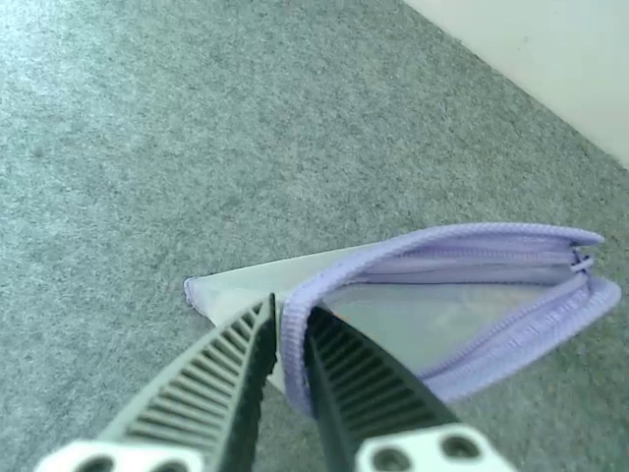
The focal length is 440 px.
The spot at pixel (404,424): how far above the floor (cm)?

22.4

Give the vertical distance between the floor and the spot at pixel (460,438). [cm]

23.3

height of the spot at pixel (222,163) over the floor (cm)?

0.0

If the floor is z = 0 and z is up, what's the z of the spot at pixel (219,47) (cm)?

0.0

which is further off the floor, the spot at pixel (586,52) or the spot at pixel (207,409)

spot at pixel (207,409)

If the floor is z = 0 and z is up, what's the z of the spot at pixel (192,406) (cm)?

20.5

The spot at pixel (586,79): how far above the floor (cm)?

3.4

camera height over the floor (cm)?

30.4

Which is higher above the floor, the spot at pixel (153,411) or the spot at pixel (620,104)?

spot at pixel (153,411)

